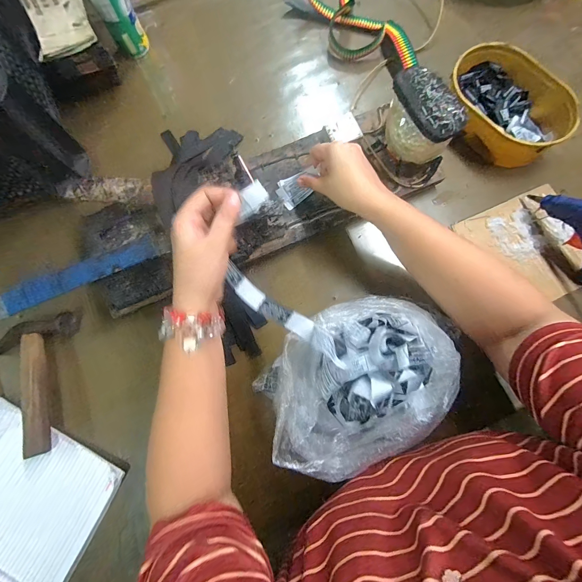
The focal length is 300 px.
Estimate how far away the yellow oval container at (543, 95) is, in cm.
46.0
